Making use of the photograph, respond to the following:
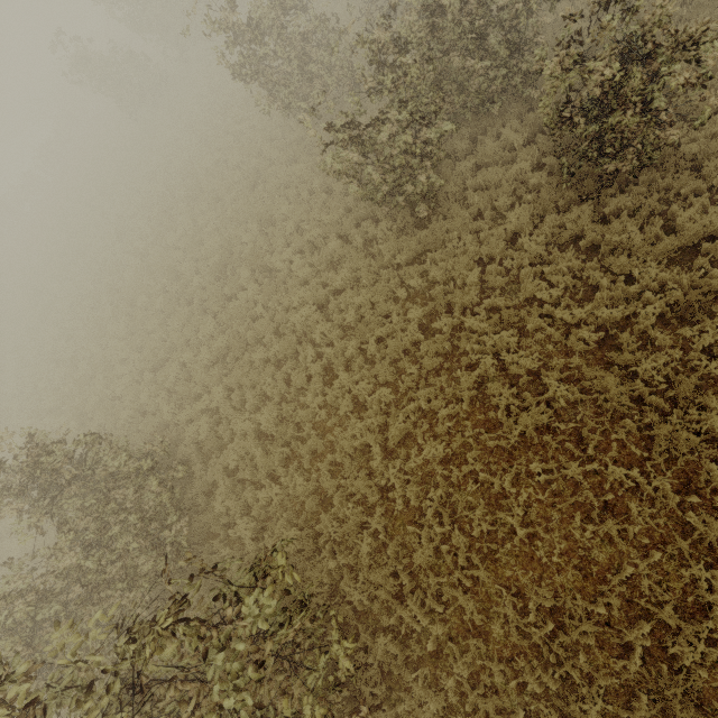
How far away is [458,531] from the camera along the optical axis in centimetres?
697

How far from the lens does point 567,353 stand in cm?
758

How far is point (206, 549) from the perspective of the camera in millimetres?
9406

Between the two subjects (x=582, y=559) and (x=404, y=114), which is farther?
(x=404, y=114)

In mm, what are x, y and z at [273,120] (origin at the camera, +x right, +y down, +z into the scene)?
(-3967, -11019, 16594)

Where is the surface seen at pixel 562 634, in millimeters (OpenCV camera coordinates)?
(3283, 4441, 5789)

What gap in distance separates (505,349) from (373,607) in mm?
6183

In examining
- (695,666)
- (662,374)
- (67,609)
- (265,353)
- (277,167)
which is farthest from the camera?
(277,167)

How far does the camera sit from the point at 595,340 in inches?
293

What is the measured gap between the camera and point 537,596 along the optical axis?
6168 millimetres

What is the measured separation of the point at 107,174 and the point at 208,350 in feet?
67.2

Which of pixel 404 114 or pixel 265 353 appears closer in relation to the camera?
pixel 404 114

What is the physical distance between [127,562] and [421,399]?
25.6 feet

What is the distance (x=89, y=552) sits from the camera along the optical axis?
8.05m

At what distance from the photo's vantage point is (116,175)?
24.1 meters

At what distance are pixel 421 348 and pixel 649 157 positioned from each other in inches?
225

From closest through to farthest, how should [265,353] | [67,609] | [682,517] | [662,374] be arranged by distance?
[682,517]
[662,374]
[67,609]
[265,353]

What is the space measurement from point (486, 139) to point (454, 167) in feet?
3.71

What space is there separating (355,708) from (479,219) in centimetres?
1134

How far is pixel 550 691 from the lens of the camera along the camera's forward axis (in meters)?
5.77

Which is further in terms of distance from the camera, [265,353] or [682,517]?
[265,353]

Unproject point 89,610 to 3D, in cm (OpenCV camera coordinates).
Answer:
(-558, 521, 743)

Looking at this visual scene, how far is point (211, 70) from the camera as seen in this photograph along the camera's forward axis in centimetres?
2259
